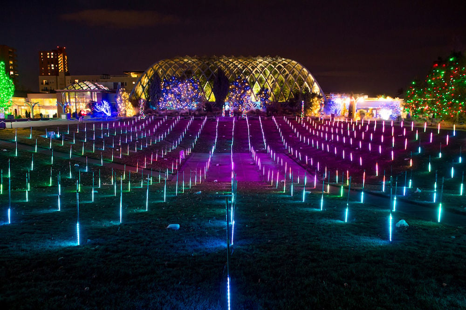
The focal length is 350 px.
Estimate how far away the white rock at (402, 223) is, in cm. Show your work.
Opposite edges: (395, 224), (408, 224)
Actual span ≈ 35.3 cm
Apparent span = 408 - 395 = 13 px
Depth = focal length · actual span / apparent span = 350 · 35.3 / 13 = 950.4 cm
